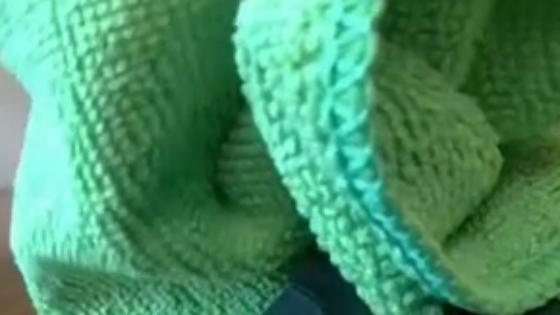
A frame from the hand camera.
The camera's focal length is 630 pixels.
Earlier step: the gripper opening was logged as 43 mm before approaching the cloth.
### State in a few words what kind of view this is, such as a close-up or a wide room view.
A close-up view

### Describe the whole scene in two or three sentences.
A green, textured cloth fills most of the view, bunched up with loose folds. A blue-green stitched edge runs along one of the folds. A small dark blue patch shows at the bottom, and little of the background is visible.

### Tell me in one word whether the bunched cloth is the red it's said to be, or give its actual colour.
Green

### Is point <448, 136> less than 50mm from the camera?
No

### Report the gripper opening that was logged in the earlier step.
The gripper opening was logged as 43 mm.

